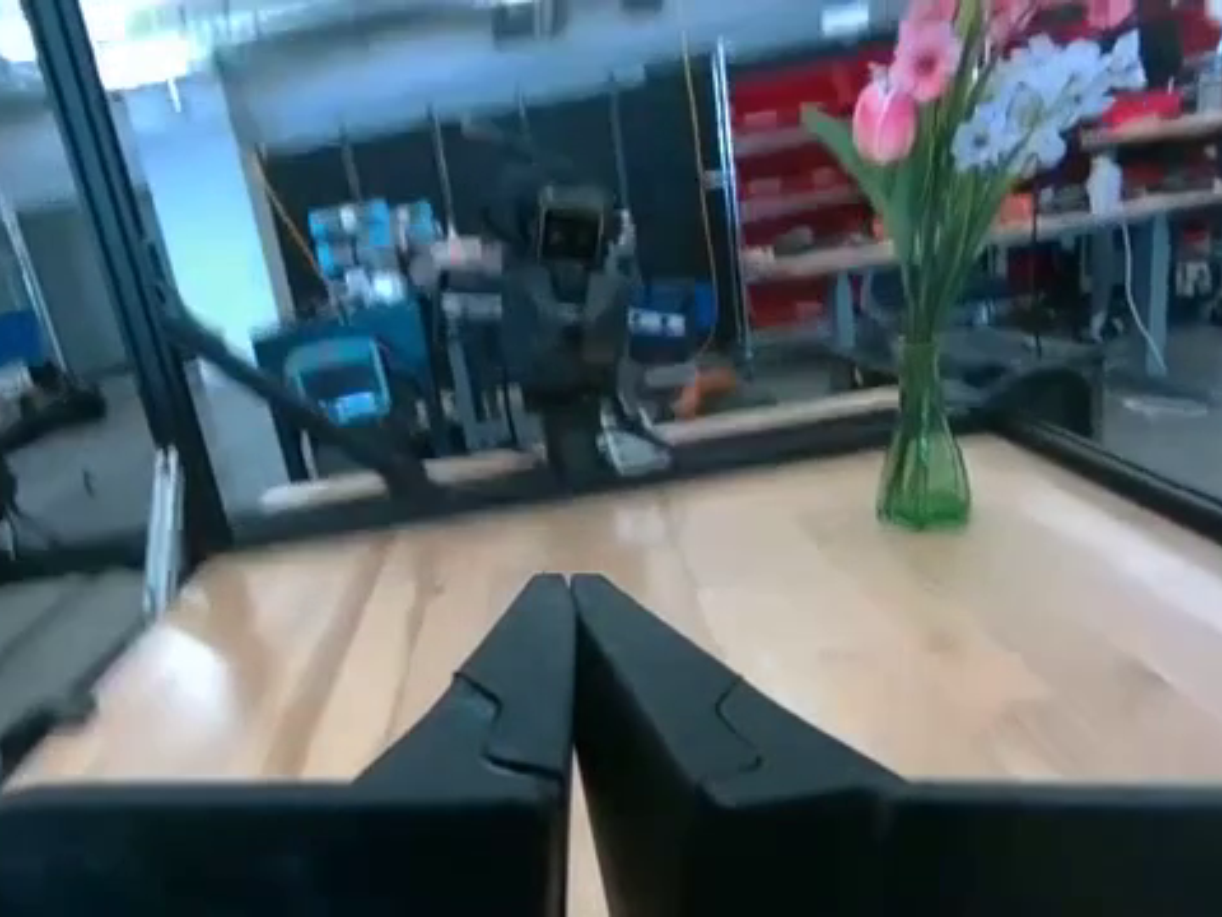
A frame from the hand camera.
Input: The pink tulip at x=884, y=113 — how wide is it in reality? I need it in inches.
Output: 1.3
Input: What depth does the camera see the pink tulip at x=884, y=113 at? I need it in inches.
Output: 18.0
